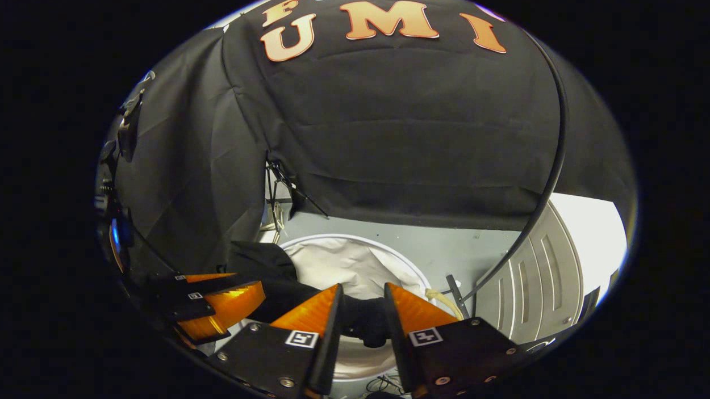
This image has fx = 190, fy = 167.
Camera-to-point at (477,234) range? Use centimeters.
about 104.3 cm

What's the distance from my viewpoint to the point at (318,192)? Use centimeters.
about 120.4 cm

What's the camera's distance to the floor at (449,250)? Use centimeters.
about 99.0 cm

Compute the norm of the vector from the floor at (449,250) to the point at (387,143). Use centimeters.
about 81.3 cm

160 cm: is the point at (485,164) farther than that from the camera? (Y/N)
N

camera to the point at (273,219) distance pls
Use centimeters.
about 121.5 cm

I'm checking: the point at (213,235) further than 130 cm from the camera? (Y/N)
N

